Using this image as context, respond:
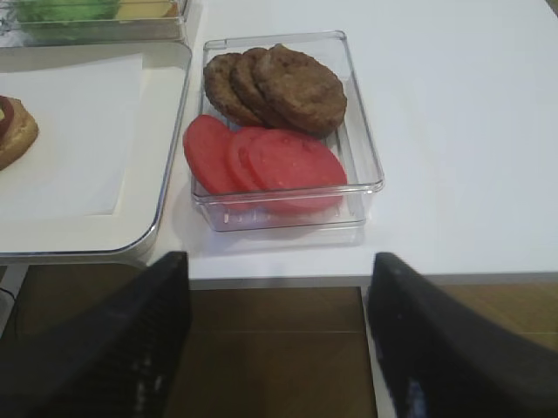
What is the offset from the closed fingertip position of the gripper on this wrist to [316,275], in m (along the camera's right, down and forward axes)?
(0.025, 0.032, 0.182)

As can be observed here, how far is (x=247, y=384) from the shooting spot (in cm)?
104.6

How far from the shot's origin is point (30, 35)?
0.448 metres

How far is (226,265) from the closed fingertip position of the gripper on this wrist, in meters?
0.196

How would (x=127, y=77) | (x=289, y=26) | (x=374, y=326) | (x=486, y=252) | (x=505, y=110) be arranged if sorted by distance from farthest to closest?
1. (x=289, y=26)
2. (x=127, y=77)
3. (x=505, y=110)
4. (x=486, y=252)
5. (x=374, y=326)

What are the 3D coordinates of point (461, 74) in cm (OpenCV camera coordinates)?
(18.4, -12.4, 43.7)

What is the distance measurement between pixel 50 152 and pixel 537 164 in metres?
0.424

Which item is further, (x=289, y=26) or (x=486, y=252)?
(x=289, y=26)

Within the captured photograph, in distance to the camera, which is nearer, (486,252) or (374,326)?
(374,326)

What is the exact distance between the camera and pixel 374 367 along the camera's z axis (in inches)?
41.47

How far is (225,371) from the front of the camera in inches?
41.97

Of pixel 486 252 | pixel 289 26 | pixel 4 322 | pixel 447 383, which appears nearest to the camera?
pixel 447 383

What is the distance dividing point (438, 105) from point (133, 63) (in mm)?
315

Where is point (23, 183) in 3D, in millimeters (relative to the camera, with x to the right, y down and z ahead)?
(-219, -11, 365)

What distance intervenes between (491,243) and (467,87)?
0.595ft

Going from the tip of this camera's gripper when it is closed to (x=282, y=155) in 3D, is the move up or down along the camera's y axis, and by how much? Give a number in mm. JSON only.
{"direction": "up", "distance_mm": 57}

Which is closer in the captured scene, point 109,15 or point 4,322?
point 109,15

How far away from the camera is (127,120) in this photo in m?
0.408

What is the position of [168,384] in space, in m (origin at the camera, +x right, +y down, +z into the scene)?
(-0.028, 0.047, 0.106)

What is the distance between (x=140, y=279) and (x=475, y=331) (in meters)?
0.070

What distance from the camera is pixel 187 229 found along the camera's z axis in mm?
333

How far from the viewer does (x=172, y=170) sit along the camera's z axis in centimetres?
37.0

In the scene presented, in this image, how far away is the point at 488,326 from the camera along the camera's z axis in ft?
0.257

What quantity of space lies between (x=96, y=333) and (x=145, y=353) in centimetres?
1.7

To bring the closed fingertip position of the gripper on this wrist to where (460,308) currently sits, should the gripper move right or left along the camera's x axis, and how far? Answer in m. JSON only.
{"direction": "right", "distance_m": 0.037}

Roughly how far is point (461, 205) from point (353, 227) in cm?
8.9

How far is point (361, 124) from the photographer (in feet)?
1.127
